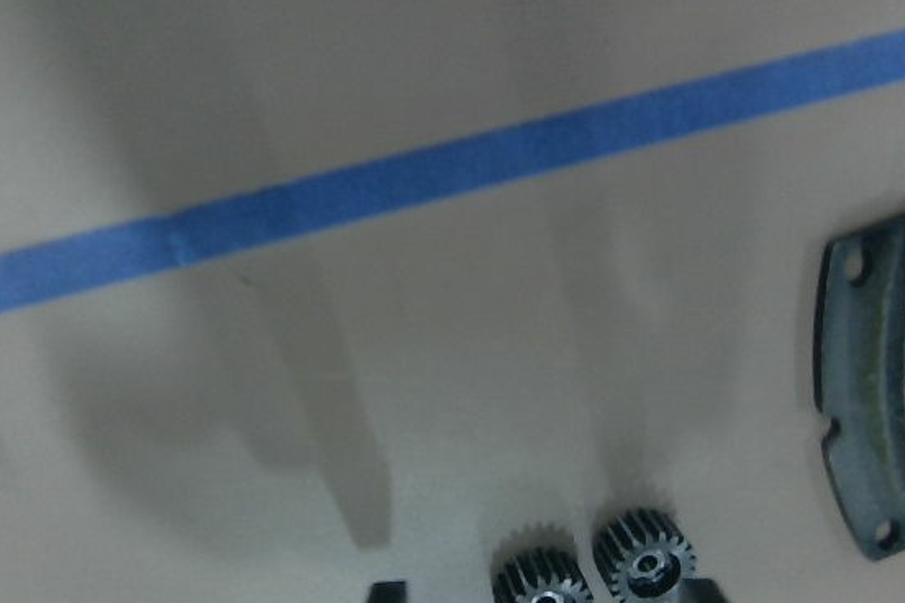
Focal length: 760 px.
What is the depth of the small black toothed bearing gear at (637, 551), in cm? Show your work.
Physical size: about 2.2 cm
Opposite edges: (614, 521), (673, 597)
Size in pixels = sqrt((673 - 614)^2 + (597 - 521)^2) = 96 px
Depth = focal length * physical size / size in pixels = 760 * 2.2 / 96 = 17.4 cm
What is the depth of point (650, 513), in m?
0.179
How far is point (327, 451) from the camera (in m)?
0.157
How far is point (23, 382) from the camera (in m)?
0.139
